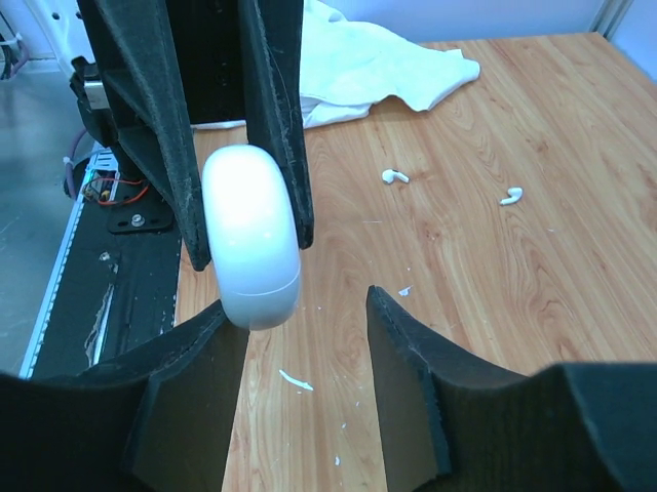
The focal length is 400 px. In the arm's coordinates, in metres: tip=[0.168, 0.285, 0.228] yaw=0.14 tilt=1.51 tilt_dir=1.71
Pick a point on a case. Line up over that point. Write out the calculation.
Case: pixel (252, 237)
Where the gripper would land: (308, 295)
Offset right in the image ≈ -0.012 m
Offset up in the image ≈ -0.021 m (measured in the arm's xy plane; from this camera angle, the point appears above the landing spot)
Image right, in the arm's axes = (cos(yaw), sin(yaw)) = (cos(0.14), sin(0.14)) = (0.990, 0.140)
Image up, in the arm's axes = (-sin(yaw), cos(yaw)) = (-0.140, 0.990)
Move = offset right × image right + offset up × image up = -0.012 × (0.990, 0.140) + (-0.021) × (-0.140, 0.990) = (-0.009, -0.022) m
New position = tip + move = (0.168, 0.285) + (-0.009, -0.022) = (0.159, 0.263) m
Length of the move = √((-0.009)² + (-0.022)²) = 0.024 m
Lined up to begin with (within 0.02 m)? 0.024 ≥ 0.02, so no
